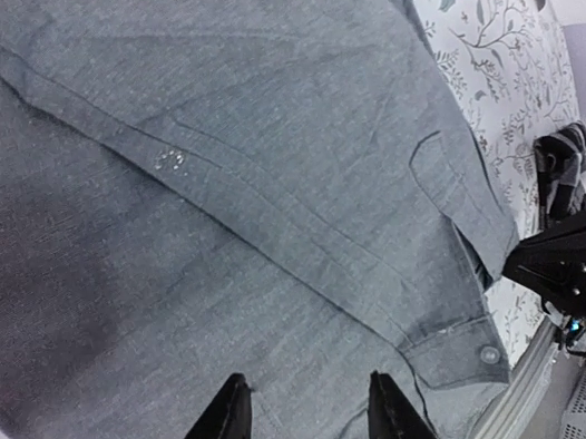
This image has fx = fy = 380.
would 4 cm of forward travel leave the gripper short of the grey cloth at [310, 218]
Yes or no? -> yes
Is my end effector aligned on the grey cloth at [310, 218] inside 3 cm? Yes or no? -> yes
